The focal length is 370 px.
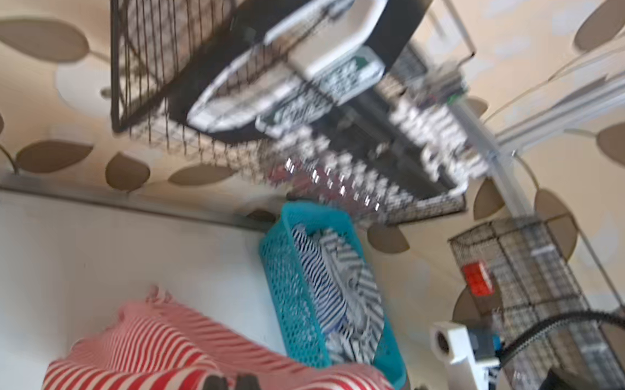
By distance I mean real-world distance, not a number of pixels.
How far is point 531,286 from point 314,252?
1.178ft

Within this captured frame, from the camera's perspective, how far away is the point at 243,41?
154 mm

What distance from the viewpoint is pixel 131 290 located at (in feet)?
1.563

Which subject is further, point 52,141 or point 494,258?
point 494,258

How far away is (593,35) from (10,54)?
27.02 inches

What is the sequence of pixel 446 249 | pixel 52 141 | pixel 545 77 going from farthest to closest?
pixel 446 249 → pixel 545 77 → pixel 52 141

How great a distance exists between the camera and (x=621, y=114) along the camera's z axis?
0.703m

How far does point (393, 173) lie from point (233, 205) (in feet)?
1.431

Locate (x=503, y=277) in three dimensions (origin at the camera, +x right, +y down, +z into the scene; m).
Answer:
(0.300, 0.126, 0.685)

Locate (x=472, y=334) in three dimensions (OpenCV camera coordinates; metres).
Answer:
(0.152, 0.129, 0.409)

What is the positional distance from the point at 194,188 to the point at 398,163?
15.57 inches

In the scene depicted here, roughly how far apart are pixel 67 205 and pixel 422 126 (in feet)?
1.453

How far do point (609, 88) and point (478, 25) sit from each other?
357 mm

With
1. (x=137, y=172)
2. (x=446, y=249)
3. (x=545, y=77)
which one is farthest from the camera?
(x=446, y=249)

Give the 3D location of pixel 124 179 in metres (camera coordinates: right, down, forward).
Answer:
(-0.285, -0.022, 0.511)

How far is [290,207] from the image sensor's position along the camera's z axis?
27.64 inches

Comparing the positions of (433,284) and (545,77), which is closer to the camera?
(545,77)

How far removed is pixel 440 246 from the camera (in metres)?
0.815

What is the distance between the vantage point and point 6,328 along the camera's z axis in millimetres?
338

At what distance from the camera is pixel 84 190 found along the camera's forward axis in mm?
483

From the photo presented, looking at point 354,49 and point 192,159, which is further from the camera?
point 192,159

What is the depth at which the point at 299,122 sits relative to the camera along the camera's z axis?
0.228m

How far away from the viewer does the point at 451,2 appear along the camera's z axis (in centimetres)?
41.9
